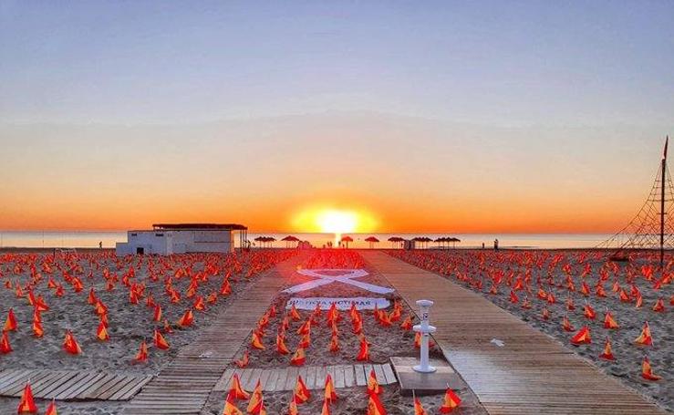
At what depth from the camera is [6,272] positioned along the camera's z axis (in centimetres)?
3366

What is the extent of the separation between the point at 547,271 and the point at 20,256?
52.1 metres

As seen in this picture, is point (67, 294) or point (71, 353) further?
point (67, 294)

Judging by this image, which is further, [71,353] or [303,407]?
[71,353]

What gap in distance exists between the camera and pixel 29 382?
1143 centimetres

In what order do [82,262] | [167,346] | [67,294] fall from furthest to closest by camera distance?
1. [82,262]
2. [67,294]
3. [167,346]

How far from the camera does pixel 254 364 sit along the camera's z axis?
13391 millimetres

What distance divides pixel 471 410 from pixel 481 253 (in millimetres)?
54811

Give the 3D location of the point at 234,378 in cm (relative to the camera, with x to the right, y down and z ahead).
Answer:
(-216, 361, 1062)

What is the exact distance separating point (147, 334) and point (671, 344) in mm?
16042

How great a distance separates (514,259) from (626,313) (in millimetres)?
29249

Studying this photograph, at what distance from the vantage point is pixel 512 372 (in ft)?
37.7

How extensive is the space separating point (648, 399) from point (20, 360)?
1517 centimetres

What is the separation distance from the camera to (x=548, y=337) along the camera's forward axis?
14836 millimetres

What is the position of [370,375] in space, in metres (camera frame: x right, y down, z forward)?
(0.74, 3.69, 11.04)

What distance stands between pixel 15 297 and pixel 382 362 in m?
17.0

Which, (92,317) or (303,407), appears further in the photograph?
(92,317)

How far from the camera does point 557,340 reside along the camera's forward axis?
14.9 m

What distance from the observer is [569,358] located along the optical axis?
12.6m

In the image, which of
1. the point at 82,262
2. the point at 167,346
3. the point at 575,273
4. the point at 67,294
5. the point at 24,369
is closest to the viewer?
the point at 24,369

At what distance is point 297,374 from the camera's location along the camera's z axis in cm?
1238

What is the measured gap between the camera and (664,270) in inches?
1294

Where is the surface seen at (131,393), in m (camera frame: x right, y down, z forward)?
(-4.46, 4.05, 10.91)
